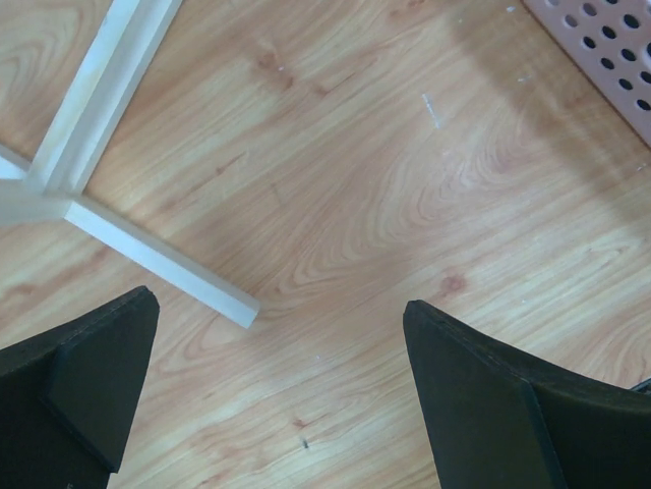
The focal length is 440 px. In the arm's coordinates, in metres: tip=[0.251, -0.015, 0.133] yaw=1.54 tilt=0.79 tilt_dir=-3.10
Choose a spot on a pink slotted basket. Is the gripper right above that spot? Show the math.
Pink slotted basket: pixel (605, 31)
Where the gripper would land: (294, 263)
Offset right in the image ≈ 0.151 m
Offset up in the image ≈ 0.123 m
Image right, in the arm's axes = (cos(yaw), sin(yaw)) = (cos(1.54), sin(1.54)) = (0.031, 1.000)
Image up, in the arm's axes = (-sin(yaw), cos(yaw)) = (-1.000, 0.031)
Move = offset right × image right + offset up × image up = 0.151 × (0.031, 1.000) + 0.123 × (-1.000, 0.031) = (-0.118, 0.155) m
New position = tip + move = (0.251, -0.015) + (-0.118, 0.155) = (0.133, 0.140) m
Distance to move = √((-0.118)² + 0.155²) = 0.195 m
Lined up (within 0.02 m)? 0.195 ≥ 0.02, so no
